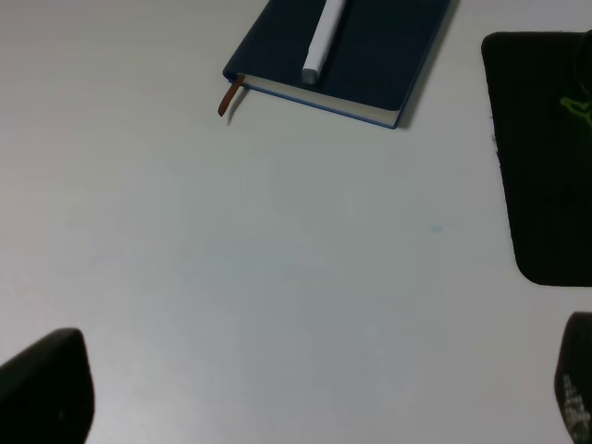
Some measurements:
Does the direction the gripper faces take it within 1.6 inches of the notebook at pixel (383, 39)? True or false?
false
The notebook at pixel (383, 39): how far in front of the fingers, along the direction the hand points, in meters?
That'd be 0.405 meters.
